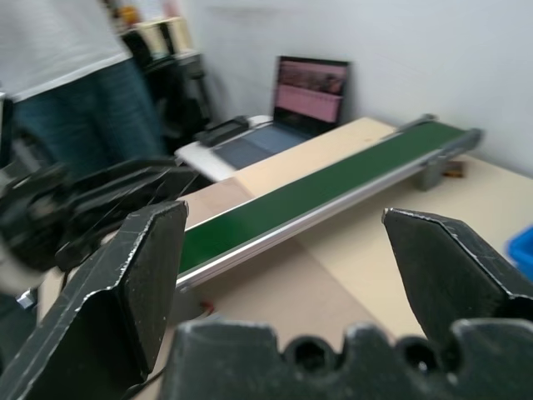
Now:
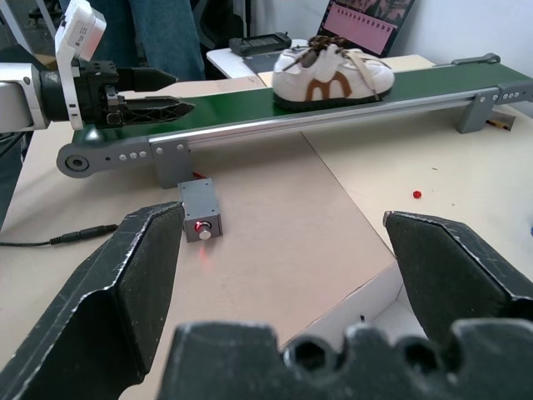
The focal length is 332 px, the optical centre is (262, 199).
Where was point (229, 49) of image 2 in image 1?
[197, 142]
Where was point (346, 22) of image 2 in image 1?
[295, 98]
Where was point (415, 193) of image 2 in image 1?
hidden
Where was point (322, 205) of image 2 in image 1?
[324, 304]
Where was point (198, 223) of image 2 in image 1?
hidden
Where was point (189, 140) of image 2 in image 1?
[194, 279]
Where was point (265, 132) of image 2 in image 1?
[255, 251]
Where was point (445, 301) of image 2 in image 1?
on the gripper
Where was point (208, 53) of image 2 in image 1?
[178, 152]
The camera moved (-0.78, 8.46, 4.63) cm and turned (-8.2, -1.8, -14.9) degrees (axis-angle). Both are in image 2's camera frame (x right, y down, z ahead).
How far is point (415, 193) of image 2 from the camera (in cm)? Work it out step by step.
Same point in image 1: hidden, so can't triangulate
Depth ≈ 40.0 cm
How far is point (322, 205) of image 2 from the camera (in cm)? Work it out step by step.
Same point in image 1: (324, 304)
Lens distortion: small
Corrected for the turn = (324, 304) rotated by (8.2, 1.8, 14.9) degrees = (310, 268)
Disparity in y = 268 - 205 = 63 px
Pixels from centre = 268 - 199 = 69 px
Depth = (focal length * move down - pixels from centre * move ahead) / disparity = (332 * 8.46 - 69 * 4.63) / 63 = (2808.72 - 319.47) / 63 = 2489.25 / 63 = 39.5 cm
